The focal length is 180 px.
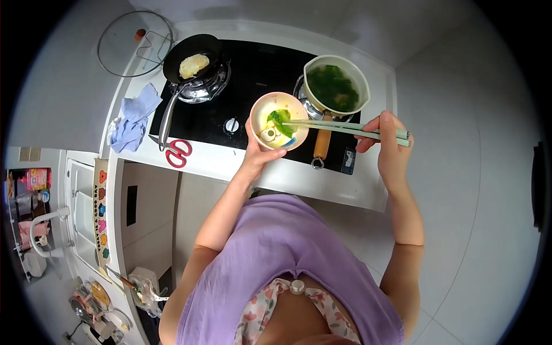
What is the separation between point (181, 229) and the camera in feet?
4.014

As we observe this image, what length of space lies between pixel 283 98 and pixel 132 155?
566 millimetres

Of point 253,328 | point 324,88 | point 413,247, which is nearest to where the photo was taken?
point 253,328

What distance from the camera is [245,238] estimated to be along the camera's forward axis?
28.6cm

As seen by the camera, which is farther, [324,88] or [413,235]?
[324,88]

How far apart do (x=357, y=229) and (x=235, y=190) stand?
604 millimetres

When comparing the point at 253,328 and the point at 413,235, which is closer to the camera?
the point at 253,328

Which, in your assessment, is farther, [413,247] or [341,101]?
[341,101]

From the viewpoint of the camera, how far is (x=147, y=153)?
49.8cm

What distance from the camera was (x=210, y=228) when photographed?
352mm

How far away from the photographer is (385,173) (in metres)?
0.218

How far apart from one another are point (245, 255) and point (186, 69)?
0.561 meters

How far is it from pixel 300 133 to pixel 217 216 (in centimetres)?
24.5

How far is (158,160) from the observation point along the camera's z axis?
1.658ft

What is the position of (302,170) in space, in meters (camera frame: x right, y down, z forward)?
(0.081, -0.005, 0.550)

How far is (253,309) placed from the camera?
150mm

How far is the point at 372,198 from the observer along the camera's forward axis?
0.563 metres

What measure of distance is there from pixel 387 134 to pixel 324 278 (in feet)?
0.678

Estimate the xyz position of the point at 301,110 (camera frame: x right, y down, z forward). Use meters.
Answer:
(0.052, -0.125, 0.340)

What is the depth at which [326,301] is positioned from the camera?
0.485 ft

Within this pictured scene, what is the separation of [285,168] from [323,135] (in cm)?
18.8

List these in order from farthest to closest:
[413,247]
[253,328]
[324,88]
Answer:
[324,88]
[413,247]
[253,328]

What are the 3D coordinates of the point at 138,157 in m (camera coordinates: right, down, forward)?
(-0.496, -0.064, 0.497)
